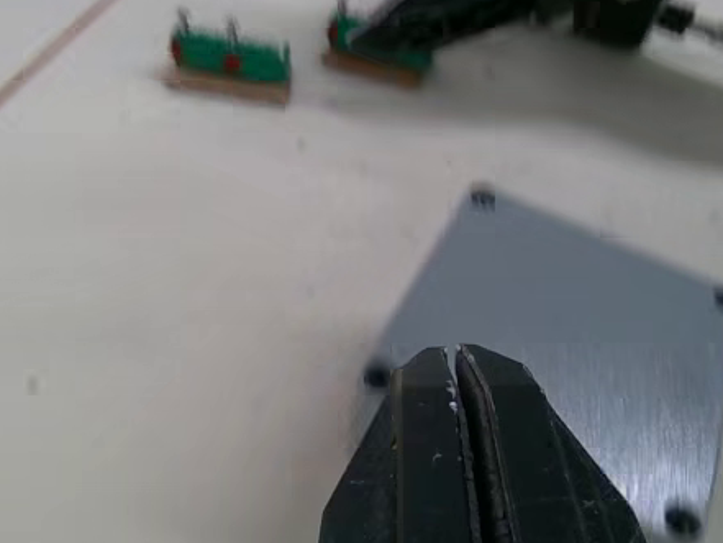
From the viewpoint of this photo, the point at (651, 48) is 0.323 metres away.
Going straight from the point at (412, 305) to the point at (654, 169) covers 0.168 metres.
Comparing how far the point at (420, 61) and the point at (664, 56) are from the camera, the nearer is the point at (420, 61).
The point at (651, 48) and the point at (658, 59) sit about 0.010 metres from each other.
From where the picture was taken, the point at (422, 77) is about 0.285 metres away.
